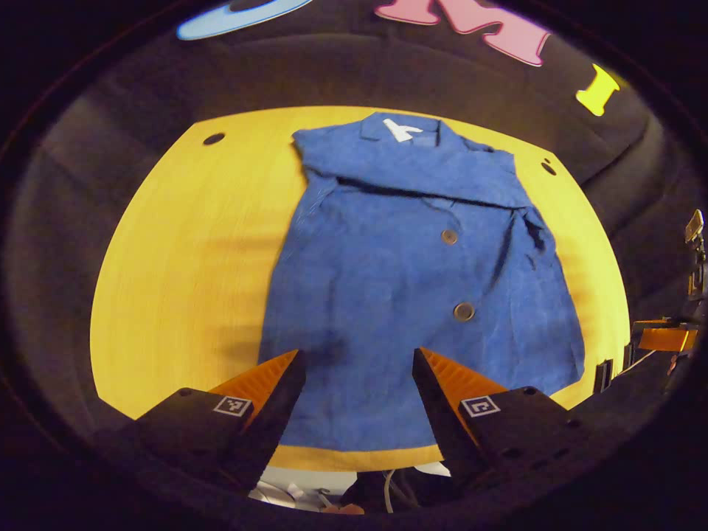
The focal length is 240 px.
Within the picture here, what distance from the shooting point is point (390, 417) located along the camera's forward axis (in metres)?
0.187

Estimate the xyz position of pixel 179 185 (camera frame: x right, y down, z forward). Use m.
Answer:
(-0.331, -0.175, 0.333)

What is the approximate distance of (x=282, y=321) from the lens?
0.228 m

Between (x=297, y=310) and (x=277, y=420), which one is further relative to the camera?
(x=297, y=310)

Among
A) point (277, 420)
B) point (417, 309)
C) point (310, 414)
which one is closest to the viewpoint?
point (277, 420)

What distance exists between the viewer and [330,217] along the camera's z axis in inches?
11.47

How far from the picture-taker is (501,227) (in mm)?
287

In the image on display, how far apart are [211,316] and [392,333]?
7.98 inches

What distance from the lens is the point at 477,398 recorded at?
7.0 centimetres

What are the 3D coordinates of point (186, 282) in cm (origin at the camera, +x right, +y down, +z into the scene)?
(-21.3, 2.2, 24.4)

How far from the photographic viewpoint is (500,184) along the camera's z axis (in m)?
0.299

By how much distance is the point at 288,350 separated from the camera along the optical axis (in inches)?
8.39

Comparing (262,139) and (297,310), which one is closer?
(297,310)

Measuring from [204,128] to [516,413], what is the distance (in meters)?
0.769

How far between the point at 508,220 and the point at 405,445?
0.359 metres

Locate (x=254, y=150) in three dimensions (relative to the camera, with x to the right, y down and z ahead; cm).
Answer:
(-19.1, -25.3, 37.5)

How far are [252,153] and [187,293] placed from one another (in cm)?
31.1

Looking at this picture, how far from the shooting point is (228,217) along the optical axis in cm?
29.6

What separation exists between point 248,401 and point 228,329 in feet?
0.584

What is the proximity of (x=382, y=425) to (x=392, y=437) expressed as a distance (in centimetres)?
2.2

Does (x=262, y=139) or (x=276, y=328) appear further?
(x=262, y=139)

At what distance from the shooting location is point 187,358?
20.2 centimetres

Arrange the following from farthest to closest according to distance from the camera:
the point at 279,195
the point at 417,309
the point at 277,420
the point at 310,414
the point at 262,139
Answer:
the point at 262,139
the point at 279,195
the point at 417,309
the point at 310,414
the point at 277,420
